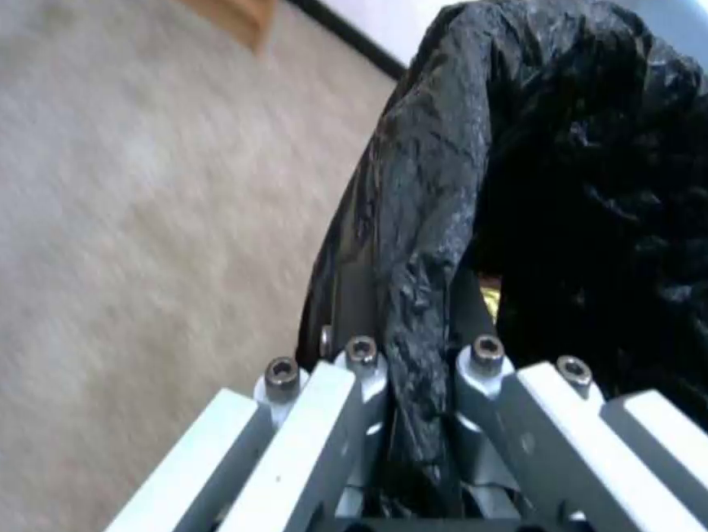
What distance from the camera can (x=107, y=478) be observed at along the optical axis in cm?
38.4

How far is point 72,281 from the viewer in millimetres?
451

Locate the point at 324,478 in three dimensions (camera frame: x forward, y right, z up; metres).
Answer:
(0.070, -0.005, -0.028)

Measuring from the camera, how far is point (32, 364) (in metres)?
0.394

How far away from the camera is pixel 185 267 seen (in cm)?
53.8

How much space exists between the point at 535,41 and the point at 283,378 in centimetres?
12.3

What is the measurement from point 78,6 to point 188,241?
1.305 feet

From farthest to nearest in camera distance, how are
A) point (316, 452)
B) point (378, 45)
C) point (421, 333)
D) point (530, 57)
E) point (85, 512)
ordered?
point (378, 45) → point (85, 512) → point (530, 57) → point (421, 333) → point (316, 452)

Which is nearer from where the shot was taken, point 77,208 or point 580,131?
point 580,131

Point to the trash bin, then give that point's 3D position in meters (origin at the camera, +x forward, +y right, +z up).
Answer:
[558,169], at (0.192, 0.101, 0.036)

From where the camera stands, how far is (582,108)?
0.170 m

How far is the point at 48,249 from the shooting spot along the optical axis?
45.3cm

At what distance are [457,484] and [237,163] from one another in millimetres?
662

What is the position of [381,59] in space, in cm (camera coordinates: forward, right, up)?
(121.9, 8.8, 47.8)

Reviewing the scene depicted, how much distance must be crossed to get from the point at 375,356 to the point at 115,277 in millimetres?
483

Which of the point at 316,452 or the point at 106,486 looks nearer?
the point at 316,452

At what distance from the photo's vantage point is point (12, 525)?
1.102 ft

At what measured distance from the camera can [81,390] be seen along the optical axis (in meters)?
0.406
